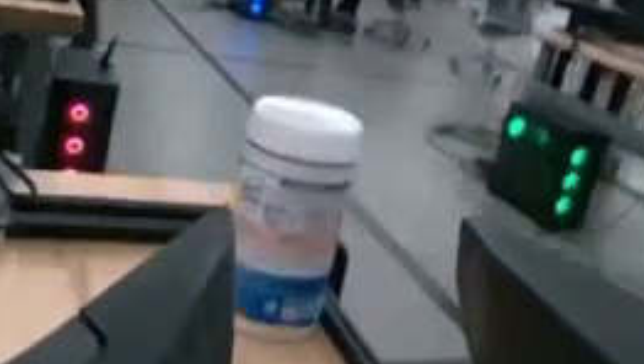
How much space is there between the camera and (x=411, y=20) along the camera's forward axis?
233.58 inches

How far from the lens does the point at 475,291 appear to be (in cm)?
10.1

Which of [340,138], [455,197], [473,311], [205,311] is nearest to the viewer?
[205,311]

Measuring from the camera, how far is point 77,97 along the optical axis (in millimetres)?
2636

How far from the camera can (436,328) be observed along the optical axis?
2.776 meters

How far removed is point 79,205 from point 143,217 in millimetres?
73

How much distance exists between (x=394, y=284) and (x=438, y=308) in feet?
0.642

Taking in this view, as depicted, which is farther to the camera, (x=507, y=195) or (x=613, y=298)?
(x=507, y=195)

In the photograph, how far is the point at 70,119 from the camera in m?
2.654

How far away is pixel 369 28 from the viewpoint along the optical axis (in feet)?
19.670

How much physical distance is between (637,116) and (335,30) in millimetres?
2621

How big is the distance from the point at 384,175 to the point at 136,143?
50.50 inches

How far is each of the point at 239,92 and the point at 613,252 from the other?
214.0 cm

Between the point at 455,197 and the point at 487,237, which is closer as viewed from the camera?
the point at 487,237

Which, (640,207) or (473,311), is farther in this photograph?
(640,207)

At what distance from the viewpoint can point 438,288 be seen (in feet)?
9.903

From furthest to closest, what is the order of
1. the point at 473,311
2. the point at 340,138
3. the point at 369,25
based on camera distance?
1. the point at 369,25
2. the point at 340,138
3. the point at 473,311

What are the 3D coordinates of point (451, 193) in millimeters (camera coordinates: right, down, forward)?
(639, 49, 4039)

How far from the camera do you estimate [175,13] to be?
18.933 ft

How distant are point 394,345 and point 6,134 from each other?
77.73 inches

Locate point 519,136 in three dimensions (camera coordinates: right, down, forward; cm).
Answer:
(98.5, -23.3, 403.6)

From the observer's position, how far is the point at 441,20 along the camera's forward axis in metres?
5.883

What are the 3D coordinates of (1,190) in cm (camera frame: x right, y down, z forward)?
(-34.9, 0.9, 85.3)
